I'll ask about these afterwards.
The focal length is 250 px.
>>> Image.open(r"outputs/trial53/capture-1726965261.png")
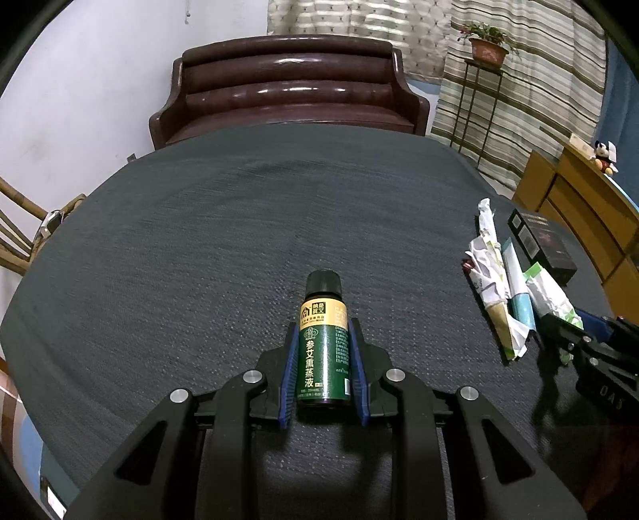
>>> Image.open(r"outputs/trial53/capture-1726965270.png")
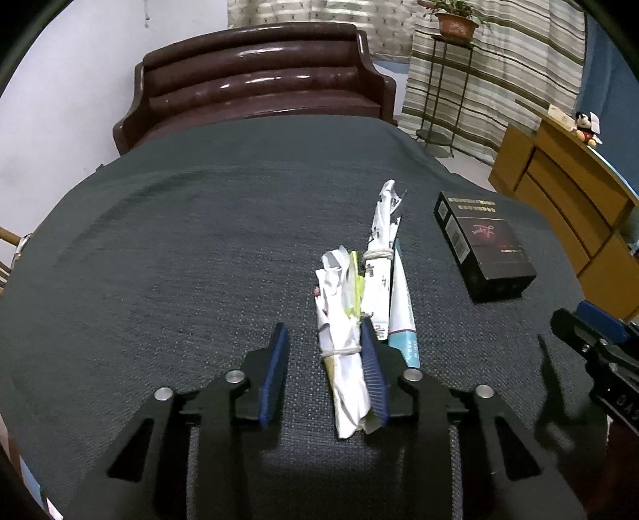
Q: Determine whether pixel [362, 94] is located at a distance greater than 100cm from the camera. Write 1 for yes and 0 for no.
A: 1
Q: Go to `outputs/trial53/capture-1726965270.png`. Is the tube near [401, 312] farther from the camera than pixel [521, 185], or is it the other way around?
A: pixel [521, 185]
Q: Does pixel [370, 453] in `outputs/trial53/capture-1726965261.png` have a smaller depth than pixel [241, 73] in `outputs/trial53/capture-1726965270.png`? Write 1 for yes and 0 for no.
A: 1
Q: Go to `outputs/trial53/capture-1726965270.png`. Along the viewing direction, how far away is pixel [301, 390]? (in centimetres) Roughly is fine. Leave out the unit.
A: 11
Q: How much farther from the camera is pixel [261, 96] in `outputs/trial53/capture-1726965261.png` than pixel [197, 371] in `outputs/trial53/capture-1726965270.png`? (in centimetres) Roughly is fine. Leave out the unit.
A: 132
